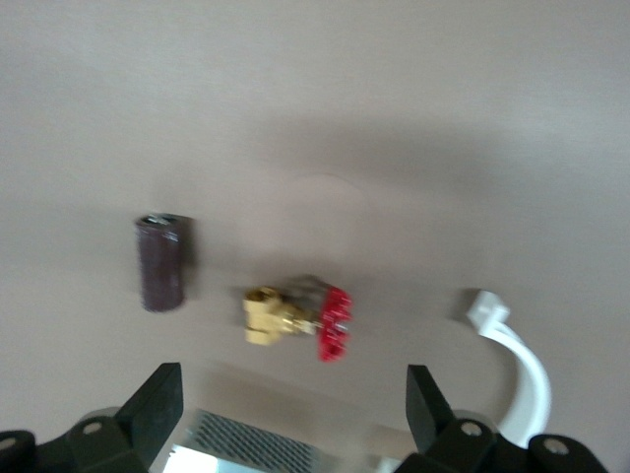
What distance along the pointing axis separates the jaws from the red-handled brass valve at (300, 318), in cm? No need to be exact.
10

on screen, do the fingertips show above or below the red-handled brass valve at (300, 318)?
below

